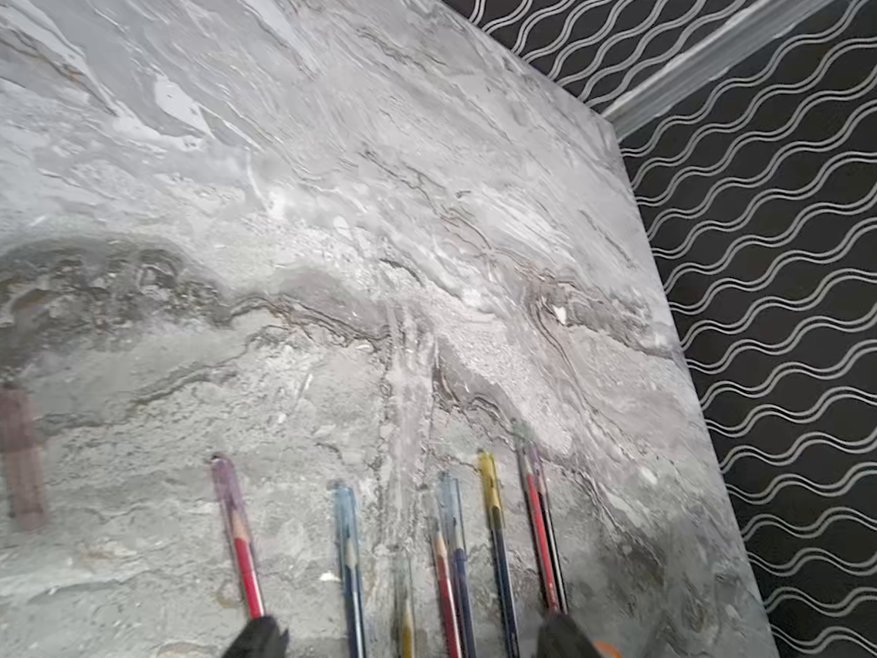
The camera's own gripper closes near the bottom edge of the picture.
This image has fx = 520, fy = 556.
Q: Would you say the loose reddish cover at pixel (22, 461) is left or right of the gripper? Format: JSON
A: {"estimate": "left"}
Q: The loose reddish cover at pixel (22, 461) — how far ahead of the fingertips along the approach axis (cm)? Format: JSON
A: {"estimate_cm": 8.7}
